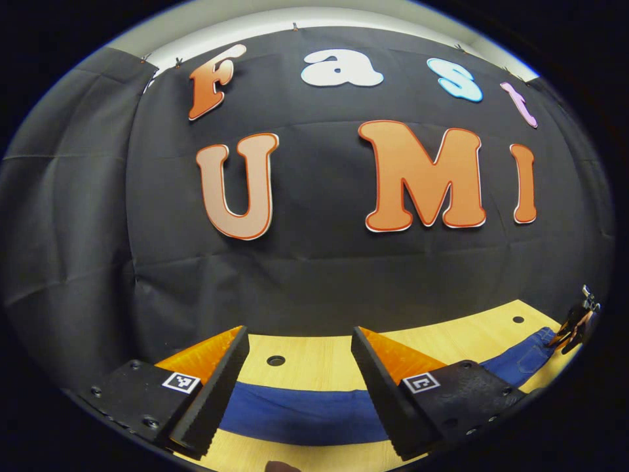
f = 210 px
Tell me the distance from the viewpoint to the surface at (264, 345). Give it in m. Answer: 0.614 metres
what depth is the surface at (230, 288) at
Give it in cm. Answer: 62.8 centimetres
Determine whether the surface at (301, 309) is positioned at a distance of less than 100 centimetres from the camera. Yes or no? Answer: yes
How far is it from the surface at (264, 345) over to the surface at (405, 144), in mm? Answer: 814 millimetres
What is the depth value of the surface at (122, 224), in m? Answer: 0.501 metres
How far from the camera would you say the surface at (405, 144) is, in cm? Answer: 45.6 centimetres
